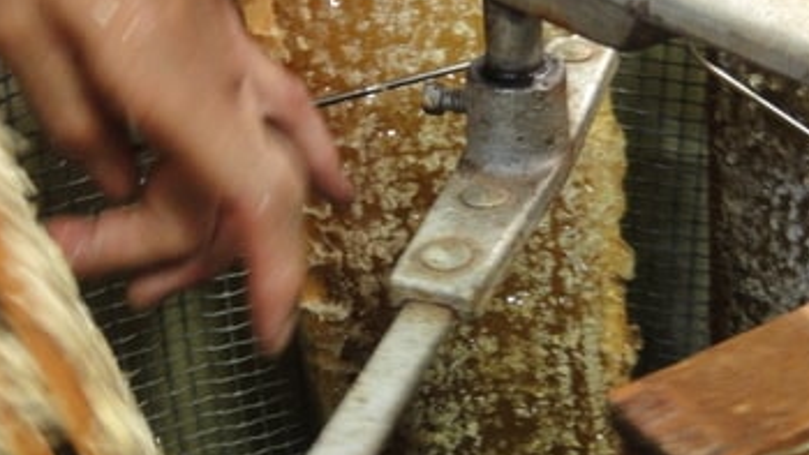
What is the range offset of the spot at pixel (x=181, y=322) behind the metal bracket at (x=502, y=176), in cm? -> 27.1 centimetres
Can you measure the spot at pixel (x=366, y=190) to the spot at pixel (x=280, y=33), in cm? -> 8.4 centimetres
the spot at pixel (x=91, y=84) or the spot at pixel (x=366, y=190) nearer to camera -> the spot at pixel (x=91, y=84)
